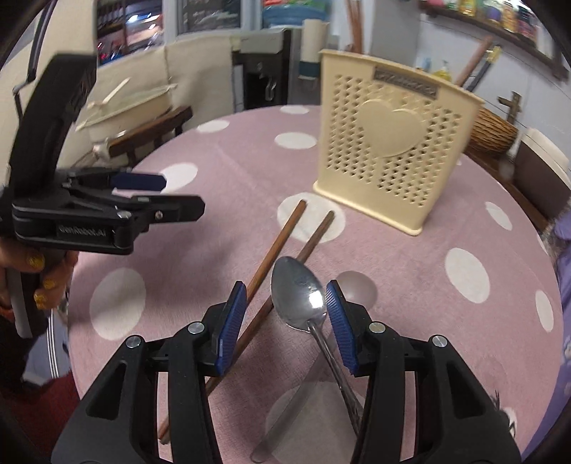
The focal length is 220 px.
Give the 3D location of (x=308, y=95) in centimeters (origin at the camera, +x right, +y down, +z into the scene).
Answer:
(9.4, -55.0, 77.0)

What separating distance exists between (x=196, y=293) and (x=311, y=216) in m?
0.132

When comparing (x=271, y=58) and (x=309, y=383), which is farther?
(x=271, y=58)

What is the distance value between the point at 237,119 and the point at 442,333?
0.509m

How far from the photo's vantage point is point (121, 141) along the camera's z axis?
0.361 meters

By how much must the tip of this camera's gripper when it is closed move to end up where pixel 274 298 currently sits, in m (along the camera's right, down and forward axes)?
(-0.009, 0.012, 0.020)

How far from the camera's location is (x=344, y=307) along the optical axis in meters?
0.094

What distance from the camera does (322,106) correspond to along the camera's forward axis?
0.180m

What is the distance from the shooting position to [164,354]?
6.5 cm

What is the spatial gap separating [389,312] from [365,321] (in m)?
0.086

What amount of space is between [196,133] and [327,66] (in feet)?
1.055

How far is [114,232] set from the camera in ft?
0.291

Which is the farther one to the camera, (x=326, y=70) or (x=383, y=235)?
(x=383, y=235)

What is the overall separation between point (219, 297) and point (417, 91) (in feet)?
0.733

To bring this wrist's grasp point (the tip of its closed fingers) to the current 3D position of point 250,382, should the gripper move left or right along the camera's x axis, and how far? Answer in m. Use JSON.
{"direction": "left", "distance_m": 0.024}

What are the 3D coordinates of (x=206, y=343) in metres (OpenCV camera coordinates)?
(-0.031, 0.044, 0.073)

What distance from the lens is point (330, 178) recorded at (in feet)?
0.757

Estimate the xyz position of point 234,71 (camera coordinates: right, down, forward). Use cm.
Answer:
(-24.4, -75.4, 82.4)

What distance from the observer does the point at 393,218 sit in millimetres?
213

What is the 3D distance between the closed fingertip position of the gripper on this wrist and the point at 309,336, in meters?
0.042

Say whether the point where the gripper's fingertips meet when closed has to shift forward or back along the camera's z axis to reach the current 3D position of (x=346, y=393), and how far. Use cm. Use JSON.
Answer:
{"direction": "back", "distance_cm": 1.9}

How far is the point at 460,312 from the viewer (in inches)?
5.64

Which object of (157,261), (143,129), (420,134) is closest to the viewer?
(420,134)

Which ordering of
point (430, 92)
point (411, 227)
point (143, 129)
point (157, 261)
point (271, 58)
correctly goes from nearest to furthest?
point (430, 92) → point (157, 261) → point (411, 227) → point (143, 129) → point (271, 58)

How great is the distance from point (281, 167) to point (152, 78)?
847 mm

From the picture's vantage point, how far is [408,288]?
6.50 inches

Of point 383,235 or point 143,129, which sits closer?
point 383,235
